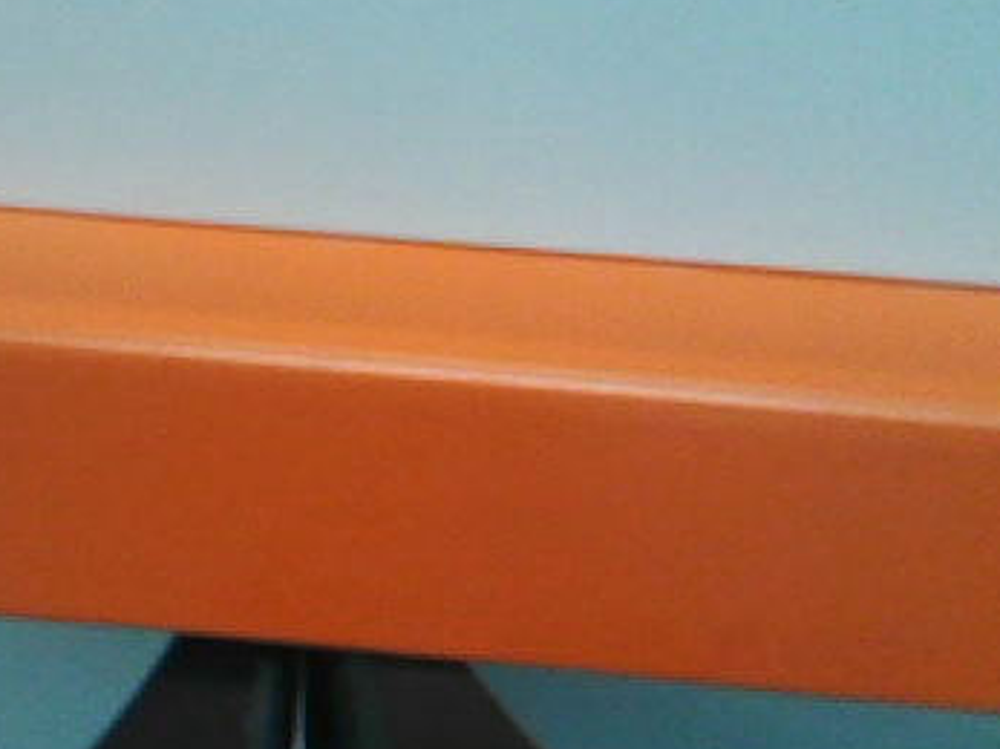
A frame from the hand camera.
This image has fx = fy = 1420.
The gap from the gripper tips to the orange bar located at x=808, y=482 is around 5 cm.
